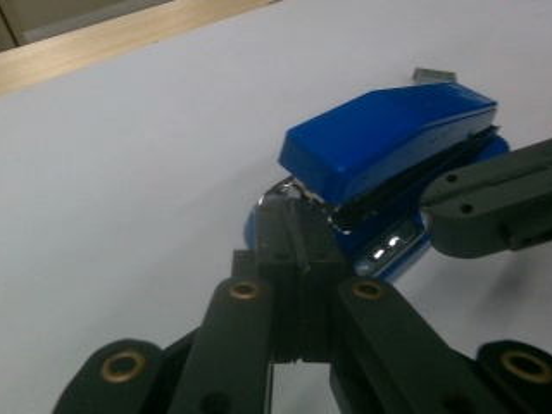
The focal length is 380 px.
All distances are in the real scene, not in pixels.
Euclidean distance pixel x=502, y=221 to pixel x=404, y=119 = 4.2 cm.
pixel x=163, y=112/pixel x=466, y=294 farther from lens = Pixel x=163, y=112.
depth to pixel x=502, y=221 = 10.2 cm.
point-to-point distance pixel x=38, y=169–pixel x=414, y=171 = 16.9 cm.
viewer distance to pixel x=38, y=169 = 17.1 cm.
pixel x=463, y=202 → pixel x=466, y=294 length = 5.6 cm.
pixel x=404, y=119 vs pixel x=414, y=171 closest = Pixel x=404, y=119.
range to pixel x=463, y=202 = 10.7 cm.
